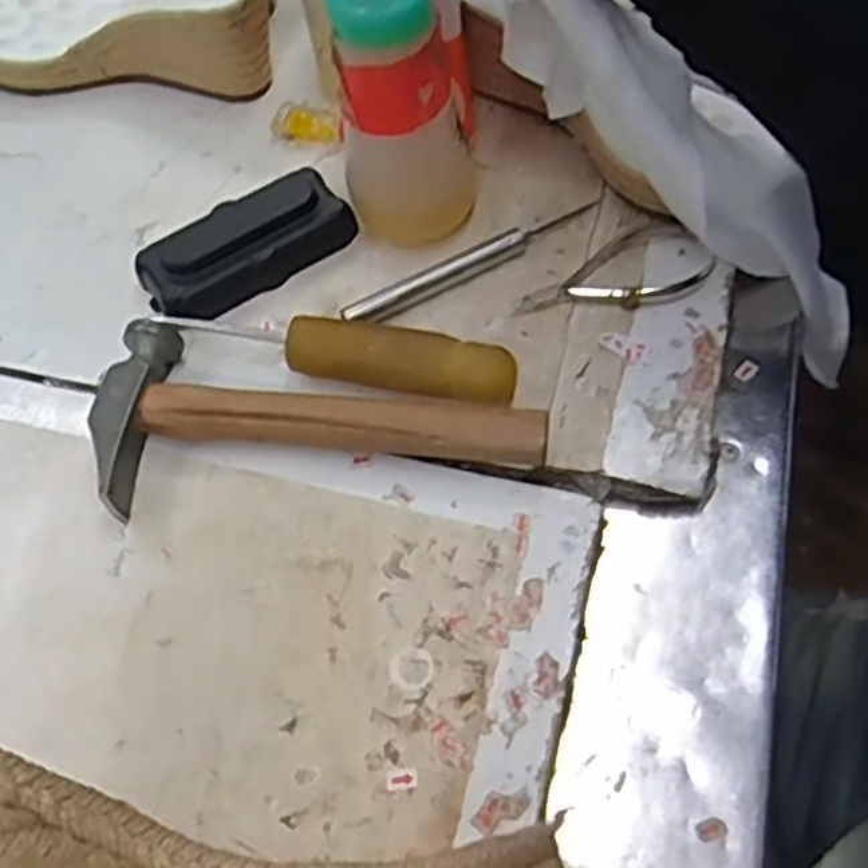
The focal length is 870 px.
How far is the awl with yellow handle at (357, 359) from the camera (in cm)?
40.4
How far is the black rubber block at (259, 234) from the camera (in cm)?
44.7
